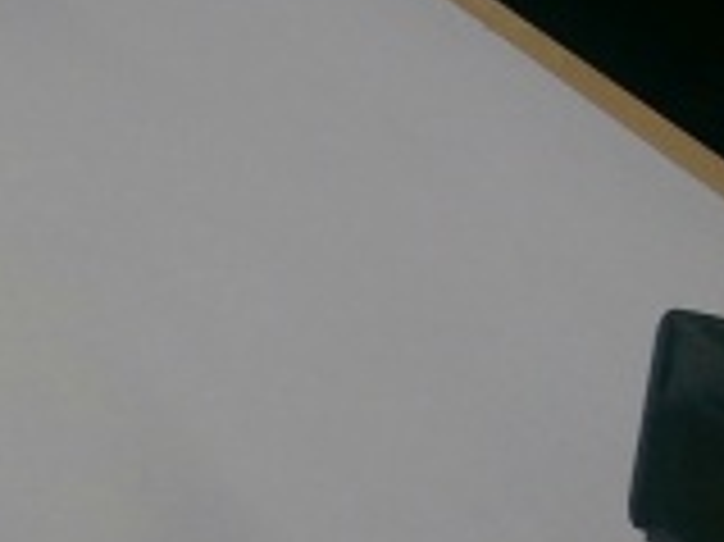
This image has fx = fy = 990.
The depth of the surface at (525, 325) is 0.302 m.
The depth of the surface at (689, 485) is 0.096 m.
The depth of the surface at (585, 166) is 0.404 m.
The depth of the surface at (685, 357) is 0.096 m.
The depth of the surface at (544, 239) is 0.347 m.
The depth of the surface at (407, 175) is 0.338 m.
